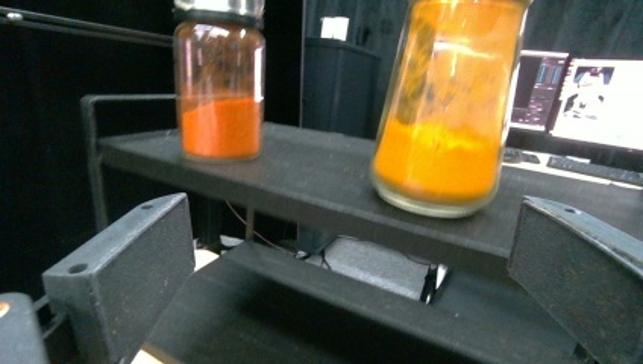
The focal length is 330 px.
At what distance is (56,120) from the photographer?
0.924m

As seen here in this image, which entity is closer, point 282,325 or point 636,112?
point 282,325

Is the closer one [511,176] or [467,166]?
[467,166]

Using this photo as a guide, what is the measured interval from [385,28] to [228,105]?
2181 millimetres

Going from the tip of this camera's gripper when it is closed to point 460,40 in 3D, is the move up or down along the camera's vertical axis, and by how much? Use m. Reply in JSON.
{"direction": "up", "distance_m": 0.073}

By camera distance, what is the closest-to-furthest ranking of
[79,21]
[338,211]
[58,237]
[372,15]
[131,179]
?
[338,211]
[79,21]
[58,237]
[131,179]
[372,15]

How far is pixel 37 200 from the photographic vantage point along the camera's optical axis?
36.45 inches

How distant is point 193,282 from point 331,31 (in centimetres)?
132.7

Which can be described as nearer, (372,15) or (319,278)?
(319,278)

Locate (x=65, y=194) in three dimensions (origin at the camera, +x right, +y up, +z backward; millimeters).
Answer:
(-773, -40, -992)

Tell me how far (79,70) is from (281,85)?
677 millimetres

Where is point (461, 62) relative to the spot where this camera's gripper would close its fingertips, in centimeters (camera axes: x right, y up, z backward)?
(5.8, 6.3, -4.3)

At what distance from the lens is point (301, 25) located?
1261 millimetres

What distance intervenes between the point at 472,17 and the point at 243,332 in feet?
1.575

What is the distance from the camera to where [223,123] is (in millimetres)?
203

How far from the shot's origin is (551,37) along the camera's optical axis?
1702mm

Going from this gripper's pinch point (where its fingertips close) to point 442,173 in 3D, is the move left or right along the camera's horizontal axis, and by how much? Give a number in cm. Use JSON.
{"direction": "right", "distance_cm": 5.2}

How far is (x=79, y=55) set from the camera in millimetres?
933

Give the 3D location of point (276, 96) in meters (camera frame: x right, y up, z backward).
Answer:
(-0.184, 0.356, -1.373)

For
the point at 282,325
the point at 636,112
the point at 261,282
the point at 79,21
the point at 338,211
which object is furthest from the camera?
the point at 636,112

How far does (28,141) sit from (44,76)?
180mm

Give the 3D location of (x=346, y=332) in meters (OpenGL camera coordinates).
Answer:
(0.039, -0.230, -0.502)

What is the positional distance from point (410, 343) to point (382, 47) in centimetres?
201.1

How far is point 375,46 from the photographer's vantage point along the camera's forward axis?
216.5cm

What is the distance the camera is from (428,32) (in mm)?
162

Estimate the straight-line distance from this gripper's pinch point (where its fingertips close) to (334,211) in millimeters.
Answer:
50

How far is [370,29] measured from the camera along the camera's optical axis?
215.8 cm
